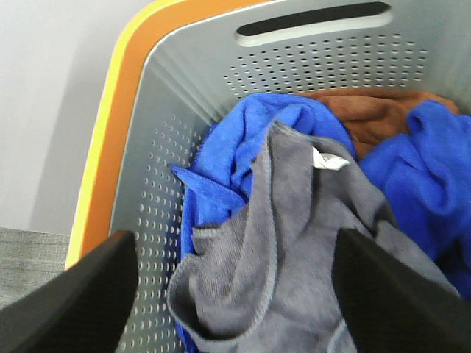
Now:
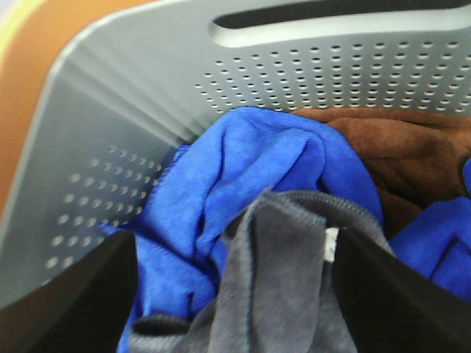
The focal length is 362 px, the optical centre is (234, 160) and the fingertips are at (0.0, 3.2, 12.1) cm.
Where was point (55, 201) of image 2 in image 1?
[146, 143]
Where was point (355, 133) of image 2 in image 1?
[334, 105]
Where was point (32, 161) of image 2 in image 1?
[136, 116]
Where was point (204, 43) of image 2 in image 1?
[231, 44]
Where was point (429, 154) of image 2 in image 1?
[385, 115]
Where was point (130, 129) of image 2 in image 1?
[183, 106]
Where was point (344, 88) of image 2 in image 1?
[324, 74]
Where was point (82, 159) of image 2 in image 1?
[159, 120]
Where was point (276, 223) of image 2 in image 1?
[283, 141]
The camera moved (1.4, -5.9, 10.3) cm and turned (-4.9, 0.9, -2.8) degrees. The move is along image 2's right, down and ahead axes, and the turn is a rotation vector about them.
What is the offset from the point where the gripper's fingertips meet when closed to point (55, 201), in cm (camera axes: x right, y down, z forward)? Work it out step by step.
Same point in image 1: (146, 143)
Lens distortion: small
Corrected for the turn = (146, 143) rotated by (4.9, -0.9, 2.8) degrees = (141, 107)
Parallax in y = 107 − 201 = -94 px
Pixels from centre = 107 − 160 = -53 px
Depth = (focal length × move down − pixels from centre × move ahead) ÷ parallax = (362 × (-5.9) − (-53) × 10.3) ÷ (-94) = (-2135.8 − (-545.9)) ÷ (-94) = -1589.9 ÷ (-94) = 16.9 cm
Right of the camera ≈ -8.2 cm
Down from the camera ≈ 1.9 cm
Offset = (right, down, depth) − fingertips = (-8.2, 1.9, 16.9) − (0.0, 3.2, 12.1) = (-8.2, -1.3, 4.8) cm
Between the fingers? no
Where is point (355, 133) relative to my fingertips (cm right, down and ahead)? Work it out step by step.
Same point in image 1: (334, 105)
Lens distortion: small
Corrected for the turn = (334, 105) rotated by (4.9, -0.9, 2.8) degrees = (333, 78)
Parallax in y = 78 − 133 = -55 px
Pixels from centre = 78 − 160 = -82 px
Depth = (focal length × move down − pixels from centre × move ahead) ÷ parallax = (362 × (-5.9) − (-82) × 10.3) ÷ (-55) = (-2135.8 − (-844.6)) ÷ (-55) = -1291.2 ÷ (-55) = 23.5 cm
Right of the camera = (x − centre x) × depth ÷ focal length = (355 − 234) × 23.5 ÷ 362 = 7.9 cm
Down from the camera = (y − centre y) × depth ÷ focal length = (133 − 160) × 23.5 ÷ 362 = -1.8 cm
Offset = (right, down, depth) − fingertips = (7.9, -1.8, 23.5) − (0.0, 3.2, 12.1) = (7.9, -5.0, 11.4) cm
Between the fingers? no
